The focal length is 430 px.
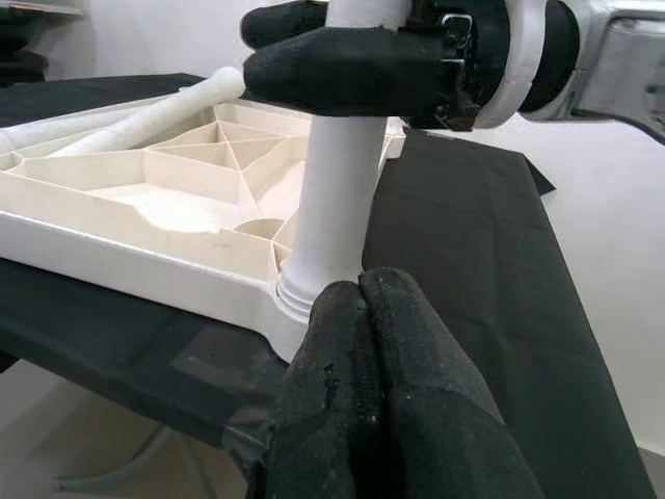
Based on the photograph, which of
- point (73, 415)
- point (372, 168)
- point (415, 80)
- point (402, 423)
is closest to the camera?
point (402, 423)

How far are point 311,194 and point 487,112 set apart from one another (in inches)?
3.08

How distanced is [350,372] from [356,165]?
4.67 inches

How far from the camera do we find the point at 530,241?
1.334ft

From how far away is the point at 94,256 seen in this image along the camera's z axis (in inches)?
8.87

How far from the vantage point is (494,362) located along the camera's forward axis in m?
0.242

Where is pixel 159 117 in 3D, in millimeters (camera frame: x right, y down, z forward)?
(-163, -122, 389)

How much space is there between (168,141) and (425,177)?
0.995 feet

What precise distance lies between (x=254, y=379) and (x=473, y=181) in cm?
42.9

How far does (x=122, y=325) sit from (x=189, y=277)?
0.044 meters

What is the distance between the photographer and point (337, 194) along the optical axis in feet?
0.585

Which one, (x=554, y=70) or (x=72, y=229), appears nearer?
(x=554, y=70)

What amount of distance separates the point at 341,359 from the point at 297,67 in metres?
0.086

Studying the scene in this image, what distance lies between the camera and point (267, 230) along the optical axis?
10.24 inches

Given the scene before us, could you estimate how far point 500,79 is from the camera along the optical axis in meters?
0.145

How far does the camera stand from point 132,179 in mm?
335

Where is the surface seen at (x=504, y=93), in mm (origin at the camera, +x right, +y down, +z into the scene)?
(61, -56, 148)

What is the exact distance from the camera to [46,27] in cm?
95.3

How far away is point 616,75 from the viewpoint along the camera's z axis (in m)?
0.156

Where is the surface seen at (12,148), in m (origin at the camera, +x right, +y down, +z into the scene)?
(-0.225, -0.071, 0.292)

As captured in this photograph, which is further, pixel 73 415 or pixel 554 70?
pixel 73 415

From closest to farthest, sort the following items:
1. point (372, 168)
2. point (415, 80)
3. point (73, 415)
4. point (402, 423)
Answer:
point (402, 423) < point (415, 80) < point (372, 168) < point (73, 415)

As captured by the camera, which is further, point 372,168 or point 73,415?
point 73,415
